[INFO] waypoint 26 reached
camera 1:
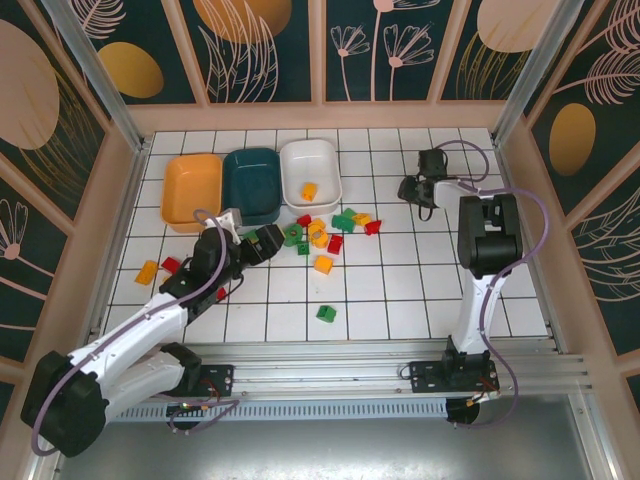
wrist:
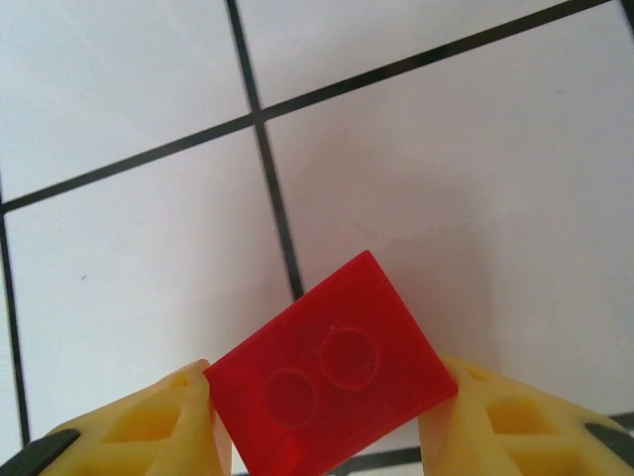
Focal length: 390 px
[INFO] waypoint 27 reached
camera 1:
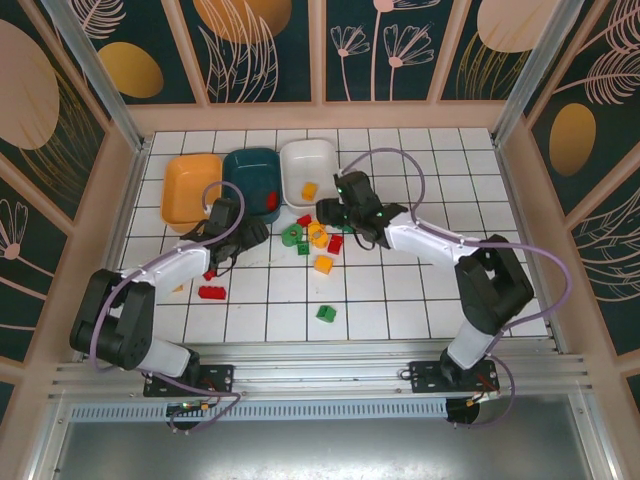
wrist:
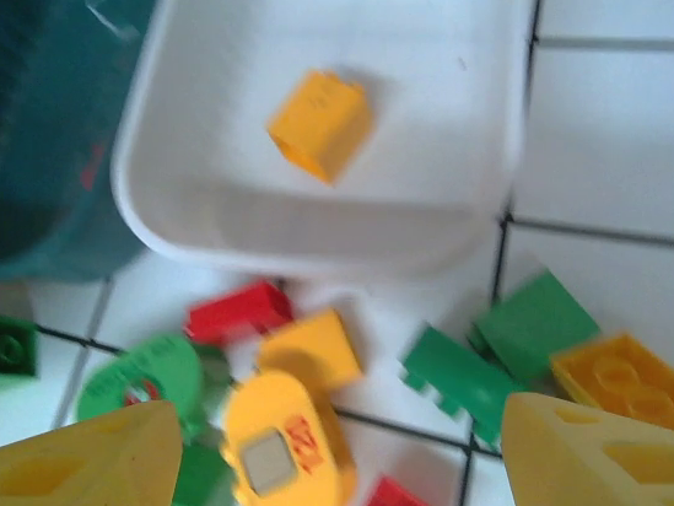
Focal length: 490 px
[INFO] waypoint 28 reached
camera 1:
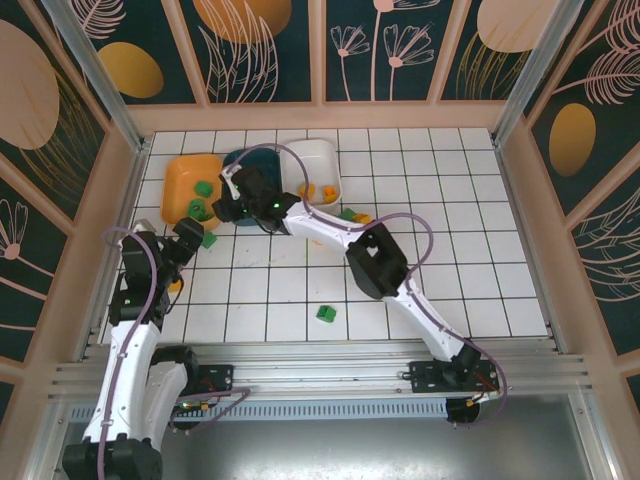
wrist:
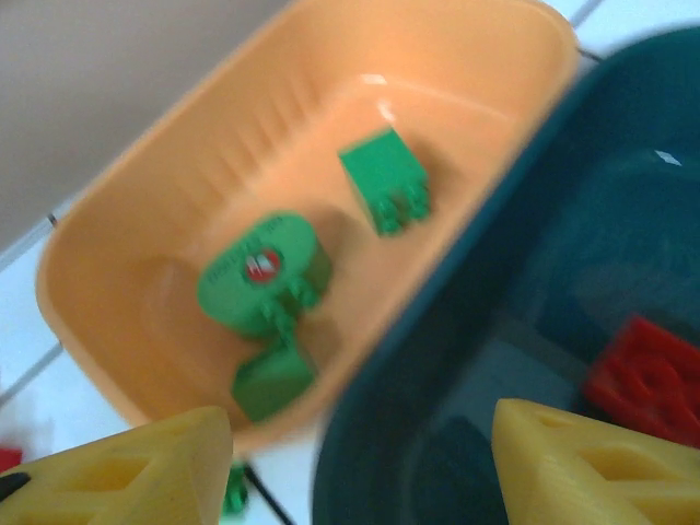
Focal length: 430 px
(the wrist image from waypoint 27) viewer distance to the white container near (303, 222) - 24.6cm.
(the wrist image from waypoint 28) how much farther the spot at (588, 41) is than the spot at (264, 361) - 8.3cm.
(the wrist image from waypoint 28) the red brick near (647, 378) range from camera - 14.7cm.
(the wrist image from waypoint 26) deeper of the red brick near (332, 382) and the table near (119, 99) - The table.
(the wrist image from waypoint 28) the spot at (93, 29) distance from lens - 33.0cm.
